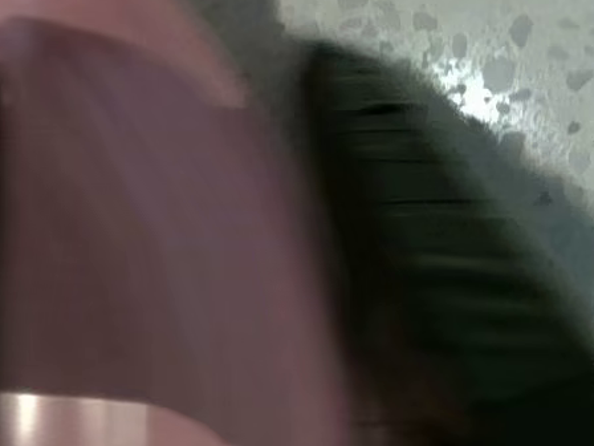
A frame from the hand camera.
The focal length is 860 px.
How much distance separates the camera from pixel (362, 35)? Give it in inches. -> approximately 5.2 in
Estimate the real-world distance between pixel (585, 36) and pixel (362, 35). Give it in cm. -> approximately 3.1 cm
